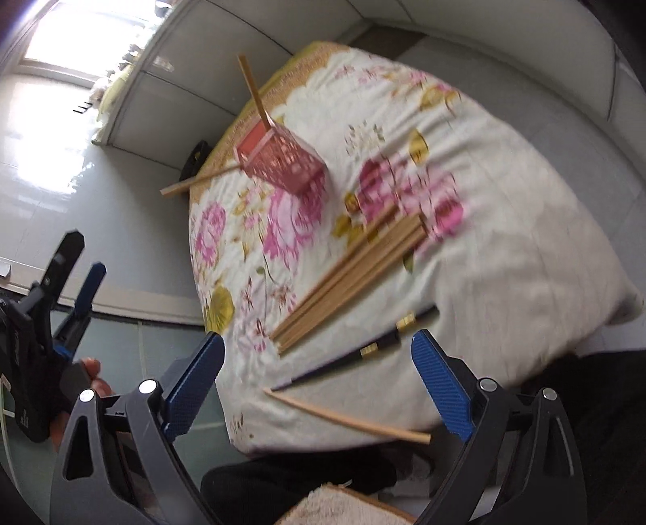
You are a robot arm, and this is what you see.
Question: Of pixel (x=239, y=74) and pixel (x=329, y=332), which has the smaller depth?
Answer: pixel (x=329, y=332)

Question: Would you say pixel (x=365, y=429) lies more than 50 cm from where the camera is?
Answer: no

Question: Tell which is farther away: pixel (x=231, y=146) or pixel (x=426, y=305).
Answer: pixel (x=231, y=146)

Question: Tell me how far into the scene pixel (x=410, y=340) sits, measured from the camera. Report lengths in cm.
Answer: 21.3 cm

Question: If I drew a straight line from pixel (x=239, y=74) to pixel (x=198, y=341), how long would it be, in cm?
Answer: 107.9 cm

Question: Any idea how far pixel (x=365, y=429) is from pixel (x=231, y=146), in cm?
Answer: 65.2 cm

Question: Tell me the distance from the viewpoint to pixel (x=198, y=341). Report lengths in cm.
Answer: 57.3 cm

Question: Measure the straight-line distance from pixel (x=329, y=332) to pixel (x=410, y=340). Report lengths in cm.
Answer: 9.7 cm

